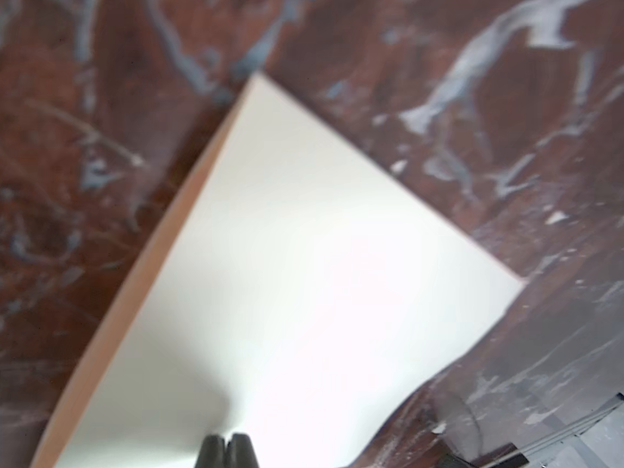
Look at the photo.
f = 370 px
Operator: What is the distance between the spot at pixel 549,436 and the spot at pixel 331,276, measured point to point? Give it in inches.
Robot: 20.7 in
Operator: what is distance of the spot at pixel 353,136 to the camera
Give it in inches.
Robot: 2.8 in
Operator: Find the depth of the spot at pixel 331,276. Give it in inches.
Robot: 3.6 in
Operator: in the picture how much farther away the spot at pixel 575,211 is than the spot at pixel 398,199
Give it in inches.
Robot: 2.1 in
